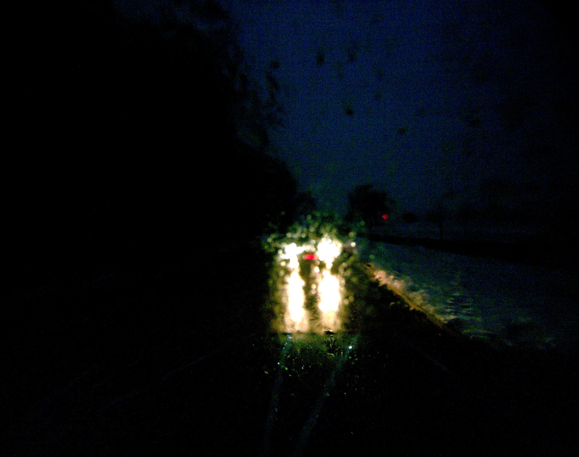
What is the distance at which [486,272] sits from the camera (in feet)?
17.8

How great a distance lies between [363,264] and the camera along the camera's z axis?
792 cm

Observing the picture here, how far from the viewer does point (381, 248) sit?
11.8 m

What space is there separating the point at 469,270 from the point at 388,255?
11.1ft

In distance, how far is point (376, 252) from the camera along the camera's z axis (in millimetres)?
10104

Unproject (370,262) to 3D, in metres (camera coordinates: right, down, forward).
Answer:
(3.18, 1.26, 8.11)

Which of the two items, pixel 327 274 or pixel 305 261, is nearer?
pixel 327 274

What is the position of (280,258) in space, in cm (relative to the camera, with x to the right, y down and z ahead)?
(-56, 150, 1104)

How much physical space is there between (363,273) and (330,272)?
114 cm

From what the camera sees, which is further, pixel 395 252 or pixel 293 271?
pixel 395 252

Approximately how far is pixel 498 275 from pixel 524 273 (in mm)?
980

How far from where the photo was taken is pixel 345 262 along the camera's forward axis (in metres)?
9.02

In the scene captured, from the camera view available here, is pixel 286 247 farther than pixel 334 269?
Yes

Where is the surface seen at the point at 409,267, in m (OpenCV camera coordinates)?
(3.87, 1.20, 6.62)

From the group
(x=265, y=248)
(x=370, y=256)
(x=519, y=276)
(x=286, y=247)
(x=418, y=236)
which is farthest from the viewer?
(x=418, y=236)

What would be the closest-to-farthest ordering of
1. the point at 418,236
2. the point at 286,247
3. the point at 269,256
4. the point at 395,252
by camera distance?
1. the point at 395,252
2. the point at 269,256
3. the point at 286,247
4. the point at 418,236

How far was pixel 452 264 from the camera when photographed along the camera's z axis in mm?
6518

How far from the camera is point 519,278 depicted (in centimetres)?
481

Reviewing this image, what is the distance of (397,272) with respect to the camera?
6.32 meters

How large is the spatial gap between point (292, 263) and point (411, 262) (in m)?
4.33

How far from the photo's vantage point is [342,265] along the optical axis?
27.6 feet

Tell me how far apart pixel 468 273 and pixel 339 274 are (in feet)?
11.5

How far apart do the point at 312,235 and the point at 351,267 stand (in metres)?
2.02
